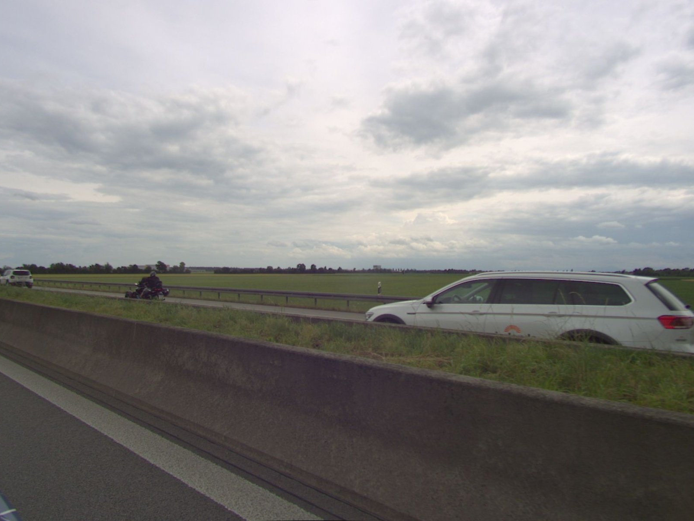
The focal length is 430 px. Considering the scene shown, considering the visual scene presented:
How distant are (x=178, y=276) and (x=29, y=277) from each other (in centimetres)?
2306

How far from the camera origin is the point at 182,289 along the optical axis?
1912cm

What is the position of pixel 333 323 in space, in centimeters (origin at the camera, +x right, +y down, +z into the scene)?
(-46, 198, 1417)

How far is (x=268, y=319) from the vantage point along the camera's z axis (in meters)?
14.9

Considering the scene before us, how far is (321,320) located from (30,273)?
30.9m

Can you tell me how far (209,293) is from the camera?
25.9m

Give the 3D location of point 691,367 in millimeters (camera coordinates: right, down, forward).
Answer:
(2184, 658, 2931)

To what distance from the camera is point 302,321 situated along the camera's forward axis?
14664 mm

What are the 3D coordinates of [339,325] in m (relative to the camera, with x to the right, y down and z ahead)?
(-0.26, 1.97, 13.68)

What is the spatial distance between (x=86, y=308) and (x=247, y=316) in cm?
862

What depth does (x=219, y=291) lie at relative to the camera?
83.7 feet

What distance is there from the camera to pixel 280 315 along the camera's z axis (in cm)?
1675

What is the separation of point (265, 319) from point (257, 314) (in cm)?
271

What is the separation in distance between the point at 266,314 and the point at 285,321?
3.17 metres

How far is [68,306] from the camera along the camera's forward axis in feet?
25.6

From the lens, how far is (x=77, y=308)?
7.78 metres

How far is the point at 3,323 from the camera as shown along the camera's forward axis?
8216 millimetres
